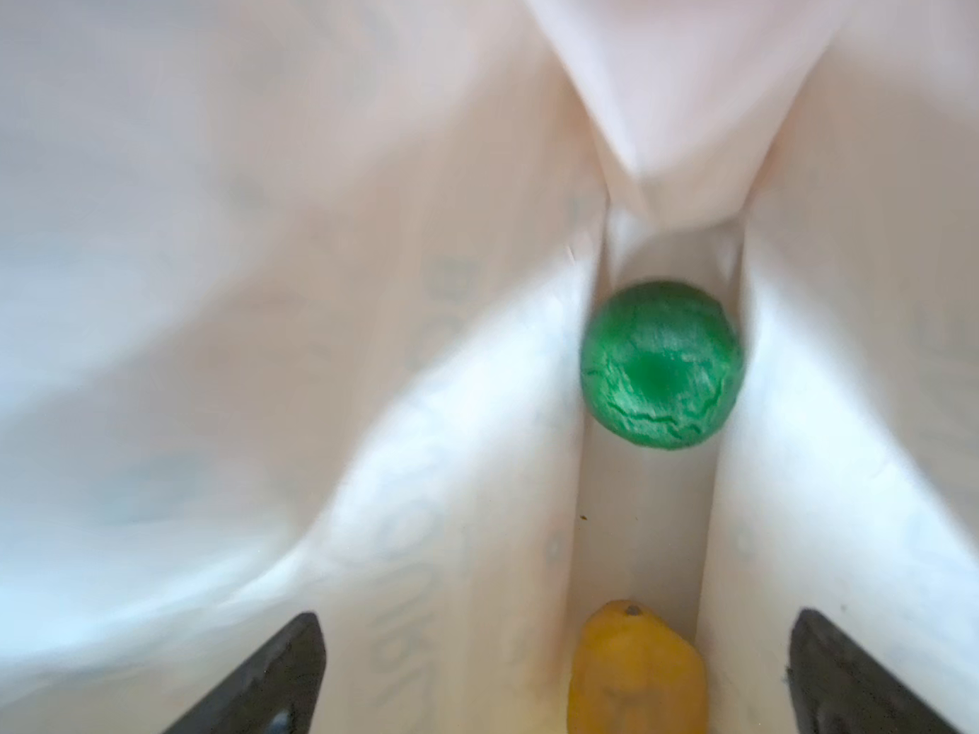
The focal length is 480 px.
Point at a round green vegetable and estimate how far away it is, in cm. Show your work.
Pixel: (661, 365)
Endpoints: (581, 351), (743, 377)
Span in the image = √((743 - 581)² + (377 - 351)²) = 164 px
Physical span ≈ 6.4 cm
Distance = focal length × physical span / span in the image = 480 × 6.4 / 164 = 18.7 cm
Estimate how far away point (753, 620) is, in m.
0.193
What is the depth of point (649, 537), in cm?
23.6
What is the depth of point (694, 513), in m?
0.229
